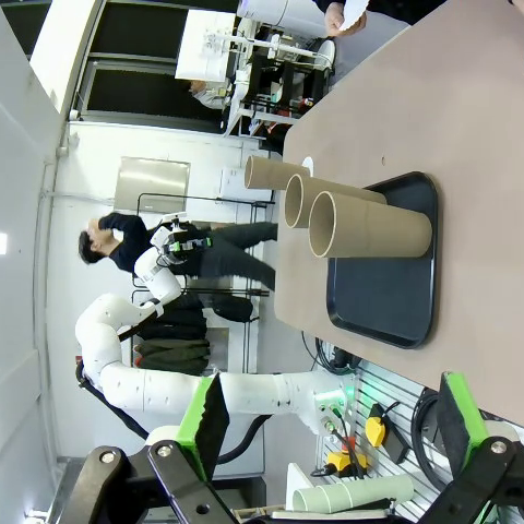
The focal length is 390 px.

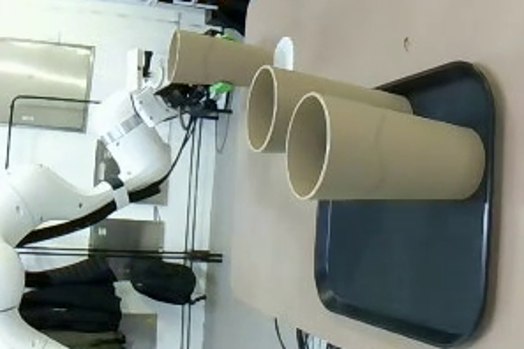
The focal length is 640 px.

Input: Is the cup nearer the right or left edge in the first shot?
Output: Right.
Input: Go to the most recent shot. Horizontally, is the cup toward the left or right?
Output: Right.
